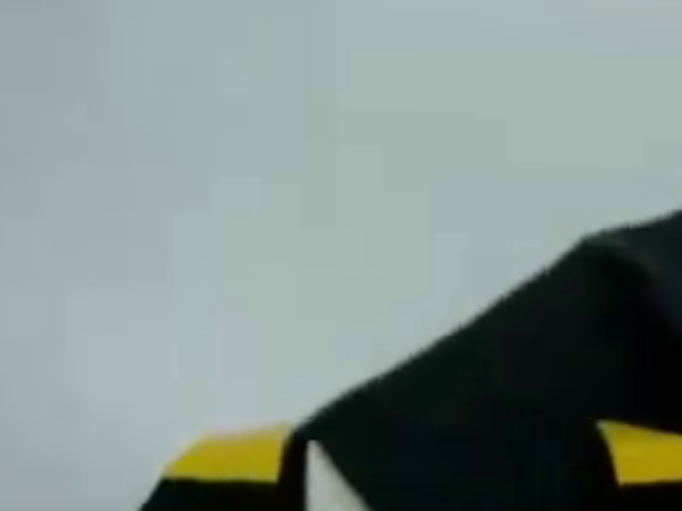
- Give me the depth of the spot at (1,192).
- around 0.278 m
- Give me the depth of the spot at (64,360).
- around 0.197 m
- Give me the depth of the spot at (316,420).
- around 0.168 m
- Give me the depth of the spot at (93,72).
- around 0.357 m
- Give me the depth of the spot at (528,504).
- around 0.138 m
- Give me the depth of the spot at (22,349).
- around 0.202 m
